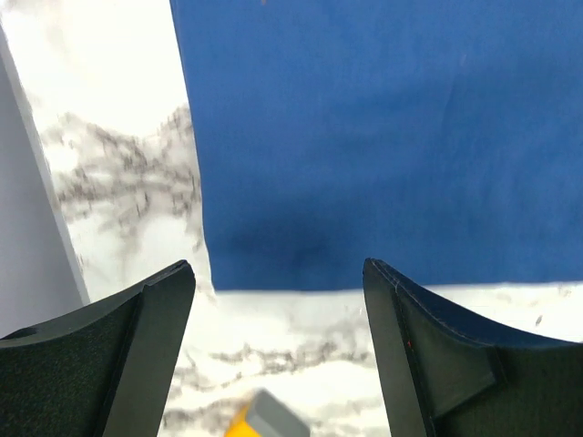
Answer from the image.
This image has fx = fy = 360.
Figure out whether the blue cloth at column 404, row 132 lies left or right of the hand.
right

